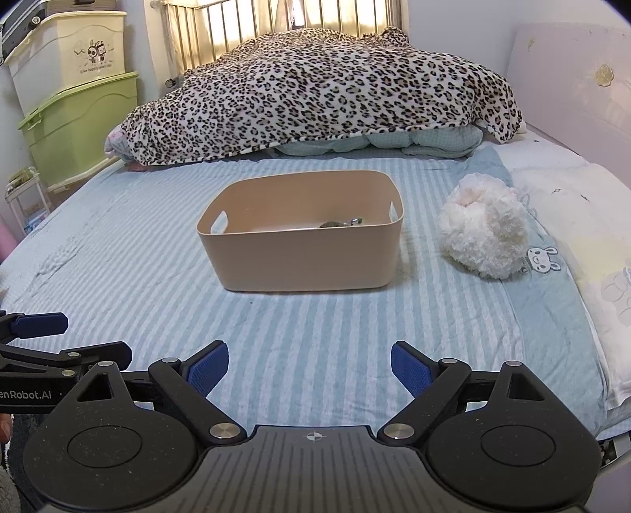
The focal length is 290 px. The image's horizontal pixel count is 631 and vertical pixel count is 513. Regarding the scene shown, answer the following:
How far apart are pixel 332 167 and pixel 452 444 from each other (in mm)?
845

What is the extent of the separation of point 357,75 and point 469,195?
53.7cm

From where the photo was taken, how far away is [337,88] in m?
0.739

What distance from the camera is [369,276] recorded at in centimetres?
40.0

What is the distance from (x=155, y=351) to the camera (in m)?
0.371

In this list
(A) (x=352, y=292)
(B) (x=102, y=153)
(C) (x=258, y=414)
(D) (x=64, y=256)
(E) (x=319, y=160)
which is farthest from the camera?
(B) (x=102, y=153)

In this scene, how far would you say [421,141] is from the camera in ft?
2.727

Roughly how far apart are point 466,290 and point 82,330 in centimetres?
65.3

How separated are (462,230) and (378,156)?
557 mm

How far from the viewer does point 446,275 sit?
438mm

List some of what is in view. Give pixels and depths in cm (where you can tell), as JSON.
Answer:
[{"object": "pillow", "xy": [572, 197]}, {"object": "beige plastic bin", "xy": [304, 257], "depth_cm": 38.0}, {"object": "leopard-print blanket", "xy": [335, 91], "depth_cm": 74.3}]

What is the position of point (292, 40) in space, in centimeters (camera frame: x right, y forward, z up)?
(-11.6, 116.6, 122.7)

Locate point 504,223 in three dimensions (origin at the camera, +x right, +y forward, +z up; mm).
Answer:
(276, 361, 78)

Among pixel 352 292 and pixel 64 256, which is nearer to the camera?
pixel 352 292

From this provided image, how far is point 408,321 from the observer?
383 millimetres

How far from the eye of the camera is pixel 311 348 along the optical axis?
1.203ft

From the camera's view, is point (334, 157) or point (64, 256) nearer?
point (64, 256)

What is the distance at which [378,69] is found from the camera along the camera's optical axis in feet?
2.298
